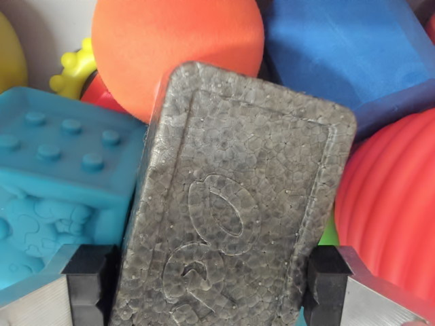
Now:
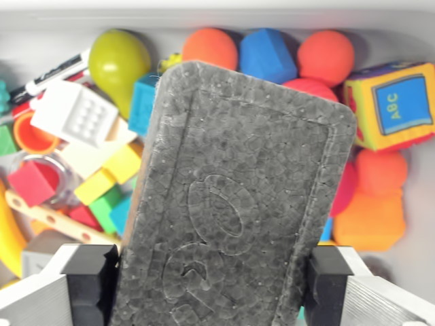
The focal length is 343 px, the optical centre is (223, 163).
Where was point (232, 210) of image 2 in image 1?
moved
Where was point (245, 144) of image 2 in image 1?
moved
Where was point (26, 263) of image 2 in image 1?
out of view
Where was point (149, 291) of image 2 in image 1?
moved
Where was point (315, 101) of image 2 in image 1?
moved
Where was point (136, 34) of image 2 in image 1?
out of view
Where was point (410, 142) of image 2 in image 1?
out of view
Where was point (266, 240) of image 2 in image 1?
moved
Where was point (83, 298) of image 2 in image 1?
moved
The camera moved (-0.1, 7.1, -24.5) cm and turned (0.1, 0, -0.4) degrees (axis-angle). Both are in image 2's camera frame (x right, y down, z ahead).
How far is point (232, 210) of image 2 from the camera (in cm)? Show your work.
Match in image 1: it moved, so can't triangulate
Depth ~ 12.7 cm
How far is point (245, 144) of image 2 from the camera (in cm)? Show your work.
Match in image 1: it moved, so can't triangulate
Depth ~ 12.2 cm
